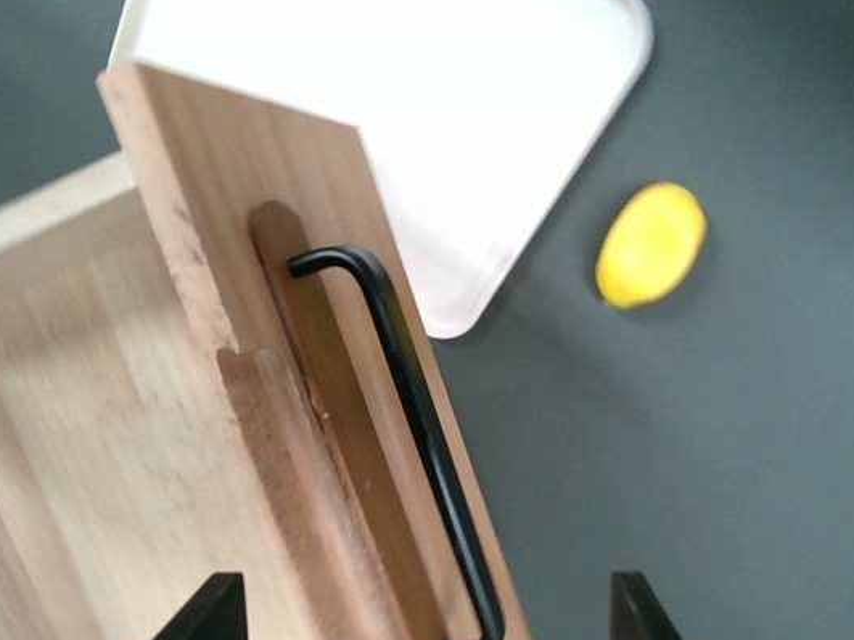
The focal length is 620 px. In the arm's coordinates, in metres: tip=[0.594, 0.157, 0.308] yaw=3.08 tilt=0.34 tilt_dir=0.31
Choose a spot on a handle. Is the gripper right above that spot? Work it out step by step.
Handle: at (435, 451)
Spot straight below the gripper: (589, 335)
Error right in the picture: about -0.016 m
Error up in the picture: about 0.014 m, ignoring height (the point only appears below the landing spot because of the viewpoint)
Picture right, in the arm's axes = (cos(yaw), sin(yaw)) = (cos(3.08), sin(3.08)) = (-0.998, 0.062)
Picture up, in the arm's axes = (-sin(yaw), cos(yaw)) = (-0.062, -0.998)
Move = error right * picture right + error up * picture up = -0.016 * (-0.998, 0.062) + 0.014 * (-0.062, -0.998) = (0.015, -0.015) m
Target = tip + move = (0.594, 0.157) + (0.015, -0.015) = (0.609, 0.142) m
Length of the move = sqrt(0.015^2 + (-0.015)^2) = 0.021 m
Lined up (within 0.02 m)? 0.021 >= 0.02, so no
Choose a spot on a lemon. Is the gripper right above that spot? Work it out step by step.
Lemon: at (650, 243)
Spot straight below the gripper: (589, 335)
Error right in the picture: about 0.041 m
Error up in the picture: about 0.069 m
Picture right, in the arm's axes = (cos(yaw), sin(yaw)) = (cos(3.08), sin(3.08)) = (-0.998, 0.062)
Picture up, in the arm's axes = (-sin(yaw), cos(yaw)) = (-0.062, -0.998)
Move = error right * picture right + error up * picture up = 0.041 * (-0.998, 0.062) + 0.069 * (-0.062, -0.998) = (-0.045, -0.066) m
Target = tip + move = (0.594, 0.157) + (-0.045, -0.066) = (0.549, 0.091) m
Length of the move = sqrt((-0.045)^2 + (-0.066)^2) = 0.080 m
Lined up (within 0.02 m)? 0.080 >= 0.02, so no
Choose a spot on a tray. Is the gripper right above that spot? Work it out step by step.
Tray: at (422, 97)
Spot straight below the gripper: (589, 335)
Error right in the picture: about -0.124 m
Error up in the picture: about 0.172 m
Picture right, in the arm's axes = (cos(yaw), sin(yaw)) = (cos(3.08), sin(3.08)) = (-0.998, 0.062)
Picture up, in the arm's axes = (-sin(yaw), cos(yaw)) = (-0.062, -0.998)
Move = error right * picture right + error up * picture up = -0.124 * (-0.998, 0.062) + 0.172 * (-0.062, -0.998) = (0.113, -0.179) m
Target = tip + move = (0.594, 0.157) + (0.113, -0.179) = (0.707, -0.022) m
Length of the move = sqrt(0.113^2 + (-0.179)^2) = 0.212 m
Lined up (within 0.02 m)? 0.212 >= 0.02, so no
